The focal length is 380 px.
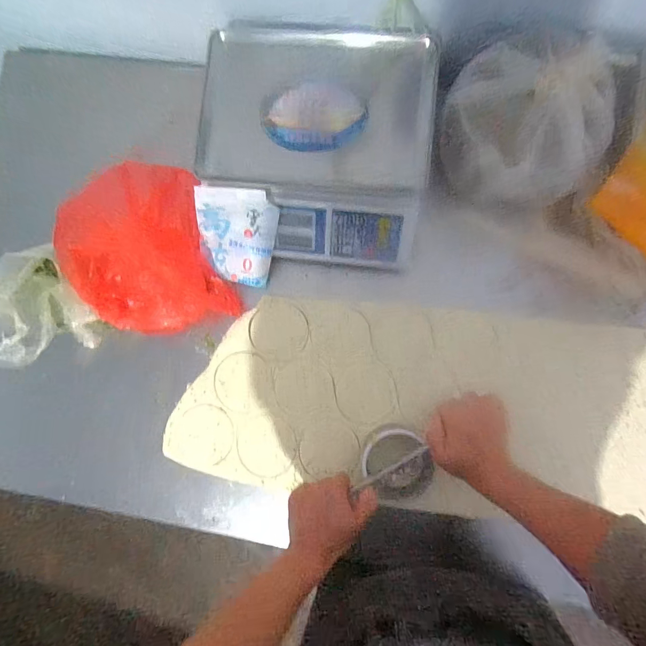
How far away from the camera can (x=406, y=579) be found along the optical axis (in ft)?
1.52

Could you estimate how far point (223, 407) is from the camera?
0.63 metres

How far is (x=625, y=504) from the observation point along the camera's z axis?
57.7 centimetres

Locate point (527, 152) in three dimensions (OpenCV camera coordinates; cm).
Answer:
(26.4, -21.9, 48.5)

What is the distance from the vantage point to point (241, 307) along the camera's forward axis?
2.110 feet

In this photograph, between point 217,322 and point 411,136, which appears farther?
point 217,322

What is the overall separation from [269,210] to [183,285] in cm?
18.1

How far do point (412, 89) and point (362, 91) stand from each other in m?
0.07

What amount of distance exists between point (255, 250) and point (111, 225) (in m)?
0.21

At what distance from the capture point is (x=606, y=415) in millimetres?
595

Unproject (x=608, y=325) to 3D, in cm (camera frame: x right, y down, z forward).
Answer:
(45.2, 0.4, 59.5)

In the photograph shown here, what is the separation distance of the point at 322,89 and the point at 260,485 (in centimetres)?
62.5

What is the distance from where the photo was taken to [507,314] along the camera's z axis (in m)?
0.62

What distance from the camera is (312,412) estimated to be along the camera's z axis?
0.62 meters

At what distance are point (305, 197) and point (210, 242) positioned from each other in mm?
170

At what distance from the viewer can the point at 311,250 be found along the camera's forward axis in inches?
23.85

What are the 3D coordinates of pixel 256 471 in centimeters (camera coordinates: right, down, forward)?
(-11.0, 24.6, 62.2)

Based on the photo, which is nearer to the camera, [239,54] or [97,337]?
[239,54]

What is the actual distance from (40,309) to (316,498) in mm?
536

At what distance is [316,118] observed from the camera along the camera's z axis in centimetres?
55.3
